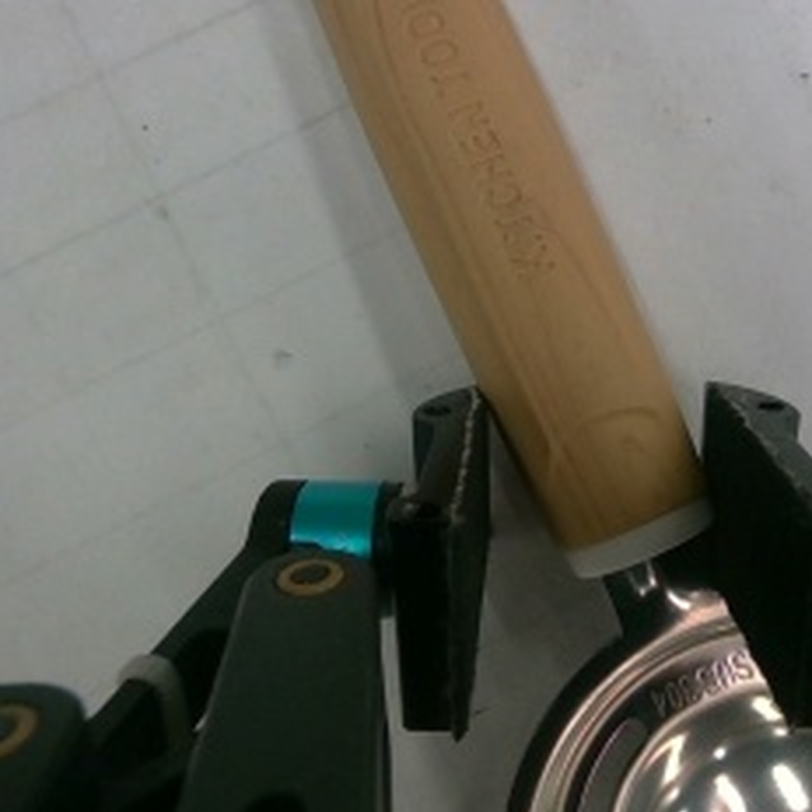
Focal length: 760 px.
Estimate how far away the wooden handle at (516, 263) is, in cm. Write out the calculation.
Actual size ~ 2.3 cm
Edges: (442, 297), (605, 224)
Size in pixels = sqrt((605 - 442)**2 + (297 - 224)**2) = 179 px
Distance from the camera = focal length * actual size / size in pixels = 760 * 2.3 / 179 = 9.8 cm
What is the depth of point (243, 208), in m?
0.11
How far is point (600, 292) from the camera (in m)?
0.10
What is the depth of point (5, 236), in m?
0.11
